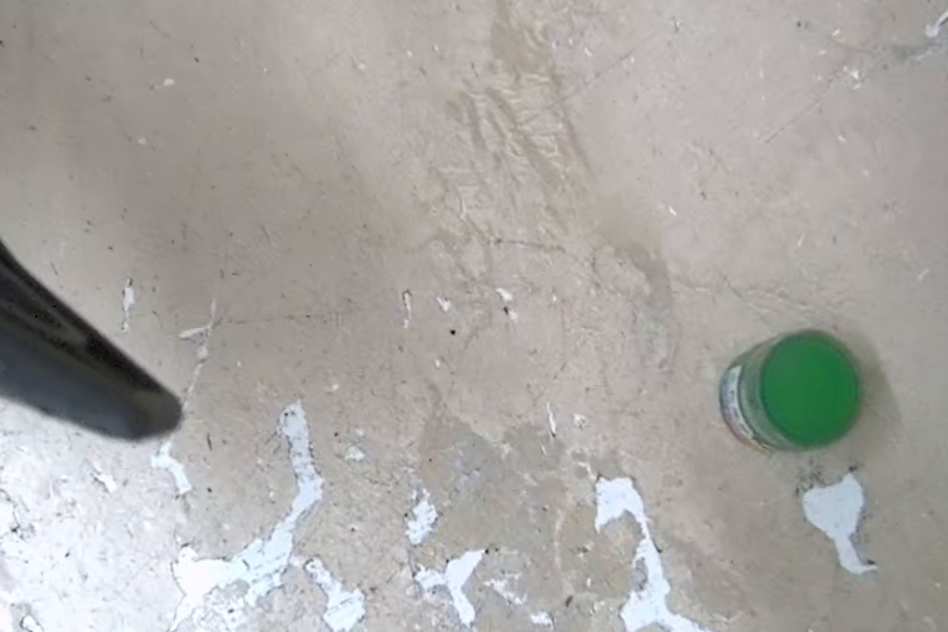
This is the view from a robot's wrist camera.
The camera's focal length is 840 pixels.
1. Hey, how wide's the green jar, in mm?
41
